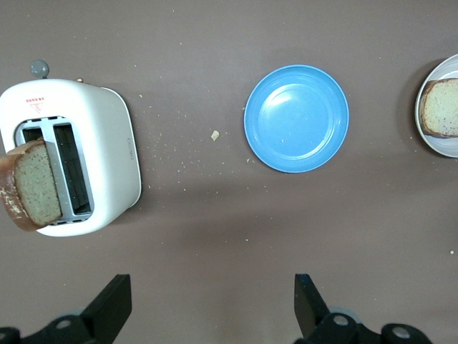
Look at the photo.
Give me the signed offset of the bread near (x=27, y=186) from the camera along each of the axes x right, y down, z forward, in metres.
-0.247, 0.014, 0.333
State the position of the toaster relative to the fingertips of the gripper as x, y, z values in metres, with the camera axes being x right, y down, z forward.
-0.192, -0.136, 0.207
